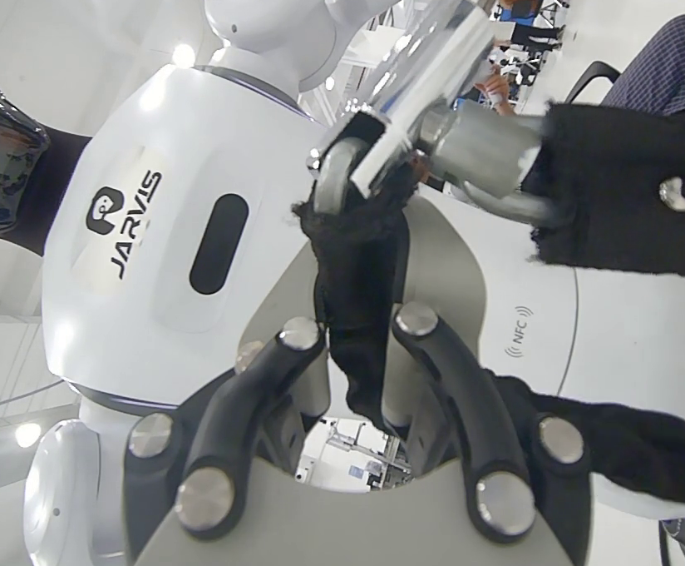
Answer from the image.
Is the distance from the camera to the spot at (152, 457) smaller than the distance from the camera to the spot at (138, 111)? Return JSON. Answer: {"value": true}
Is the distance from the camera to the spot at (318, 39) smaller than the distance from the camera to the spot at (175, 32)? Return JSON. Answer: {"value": true}
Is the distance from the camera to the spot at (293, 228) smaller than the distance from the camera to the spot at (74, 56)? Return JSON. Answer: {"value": true}
